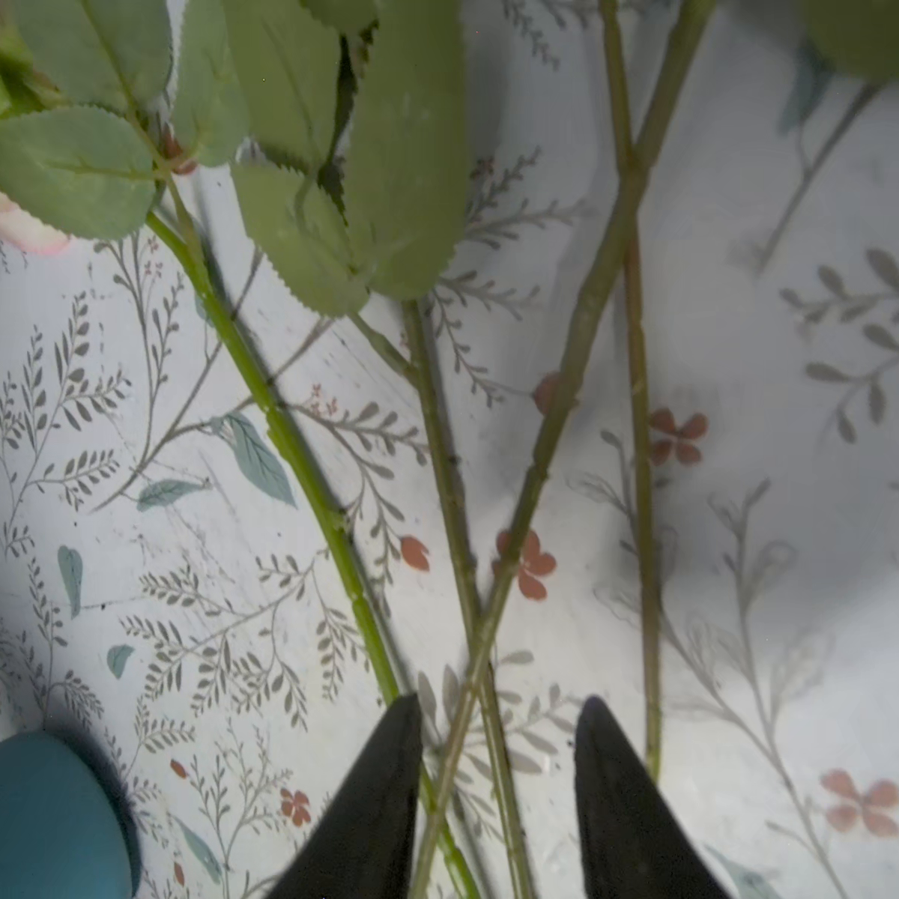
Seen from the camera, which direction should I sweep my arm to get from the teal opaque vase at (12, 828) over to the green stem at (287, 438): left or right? right
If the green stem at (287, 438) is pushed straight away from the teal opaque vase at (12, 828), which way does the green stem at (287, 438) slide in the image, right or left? right
